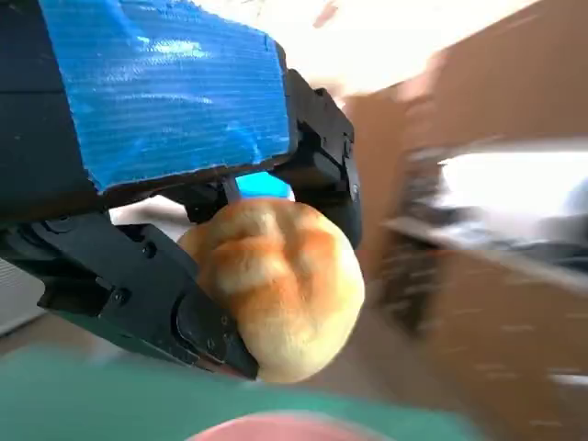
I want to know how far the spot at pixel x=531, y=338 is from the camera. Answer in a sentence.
The z-distance from the camera to the spot at pixel x=531, y=338 is 1726 millimeters.
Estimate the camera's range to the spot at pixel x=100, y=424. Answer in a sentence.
The spot at pixel x=100, y=424 lies at roughly 340 millimeters from the camera.
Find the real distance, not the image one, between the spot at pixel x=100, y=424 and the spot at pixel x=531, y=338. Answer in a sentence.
The spot at pixel x=531, y=338 lies at a distance from the spot at pixel x=100, y=424 of about 1962 millimeters.
